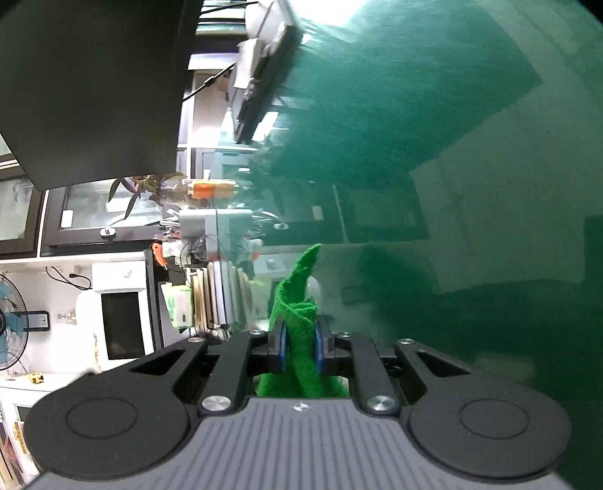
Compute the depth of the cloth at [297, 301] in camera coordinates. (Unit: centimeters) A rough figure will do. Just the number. 14
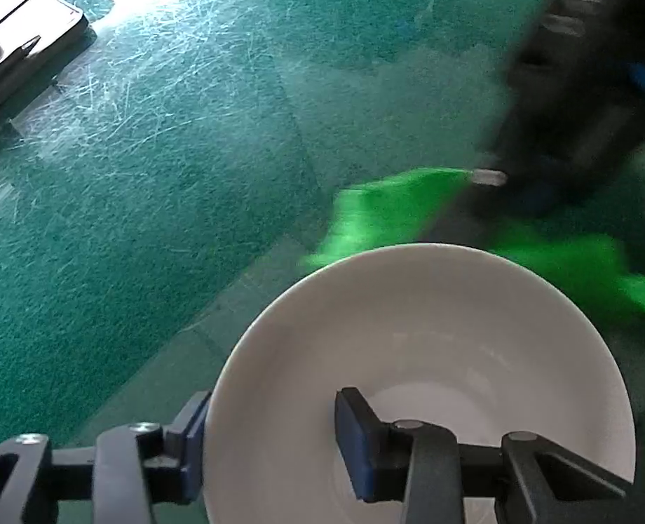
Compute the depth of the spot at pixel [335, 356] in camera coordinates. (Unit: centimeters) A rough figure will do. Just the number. 14
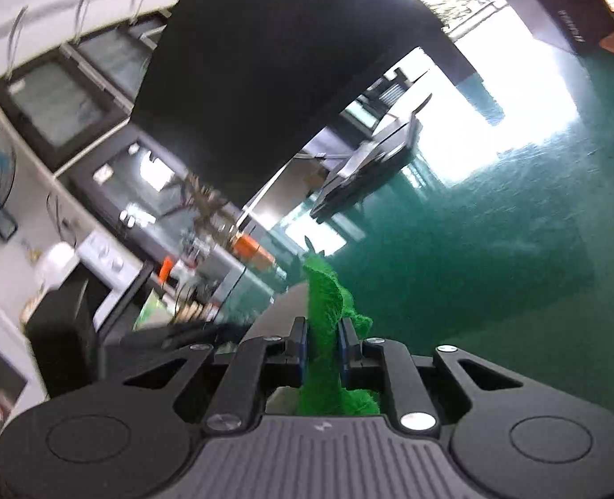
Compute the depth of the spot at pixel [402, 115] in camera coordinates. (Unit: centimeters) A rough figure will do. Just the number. 54
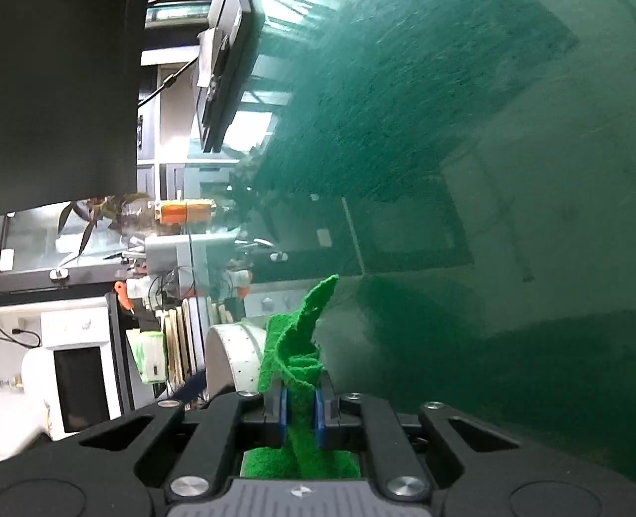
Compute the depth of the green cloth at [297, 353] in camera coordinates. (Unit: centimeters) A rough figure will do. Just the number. 14
